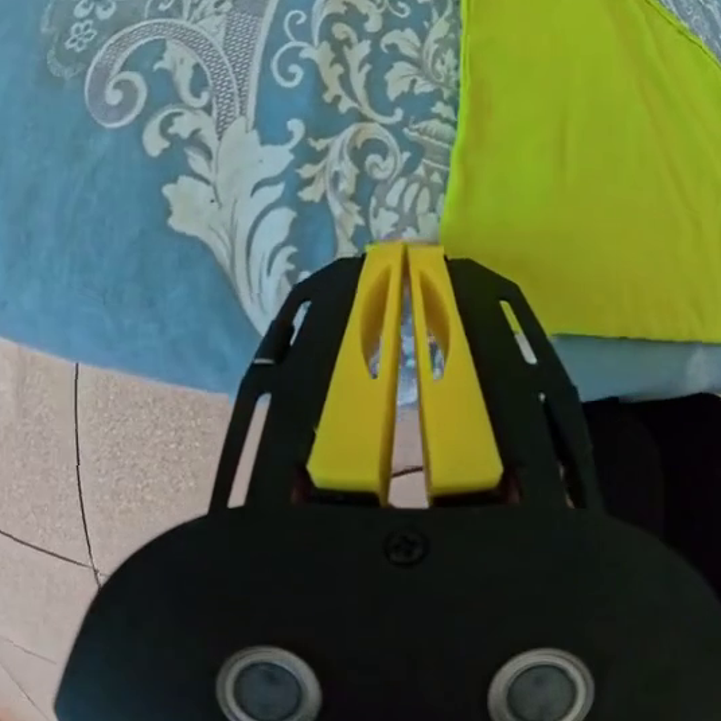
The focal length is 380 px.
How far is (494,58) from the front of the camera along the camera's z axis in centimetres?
16.4

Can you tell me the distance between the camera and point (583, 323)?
0.223 meters

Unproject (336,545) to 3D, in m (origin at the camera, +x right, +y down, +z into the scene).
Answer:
(-0.004, 0.029, 0.057)

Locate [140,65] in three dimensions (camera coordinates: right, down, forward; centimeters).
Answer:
(-12.1, -14.0, 13.7)

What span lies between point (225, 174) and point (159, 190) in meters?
0.034

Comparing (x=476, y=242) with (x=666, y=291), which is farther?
(x=666, y=291)

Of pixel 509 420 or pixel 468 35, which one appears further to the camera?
pixel 468 35

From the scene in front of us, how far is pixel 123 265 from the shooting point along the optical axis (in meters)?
0.160

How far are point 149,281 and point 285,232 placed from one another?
7.1 centimetres

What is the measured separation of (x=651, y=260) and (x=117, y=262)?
13.70 inches

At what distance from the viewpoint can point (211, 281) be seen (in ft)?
0.565

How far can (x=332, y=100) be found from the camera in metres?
0.163

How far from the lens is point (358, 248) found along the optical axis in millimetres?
186

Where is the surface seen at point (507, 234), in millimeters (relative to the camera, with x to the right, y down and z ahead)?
(83, -69, 193)

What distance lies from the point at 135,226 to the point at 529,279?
215mm

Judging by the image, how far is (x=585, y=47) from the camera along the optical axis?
6.86 inches

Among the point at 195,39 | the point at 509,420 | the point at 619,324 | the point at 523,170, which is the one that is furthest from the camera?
the point at 619,324

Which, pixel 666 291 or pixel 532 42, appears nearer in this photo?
pixel 532 42

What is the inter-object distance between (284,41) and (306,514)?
21.1 centimetres

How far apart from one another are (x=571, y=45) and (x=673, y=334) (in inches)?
9.81

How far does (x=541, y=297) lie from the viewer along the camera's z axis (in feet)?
0.685

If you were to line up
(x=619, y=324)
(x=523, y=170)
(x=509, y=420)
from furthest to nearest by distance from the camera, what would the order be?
(x=619, y=324) → (x=523, y=170) → (x=509, y=420)

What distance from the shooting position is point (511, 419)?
0.073m
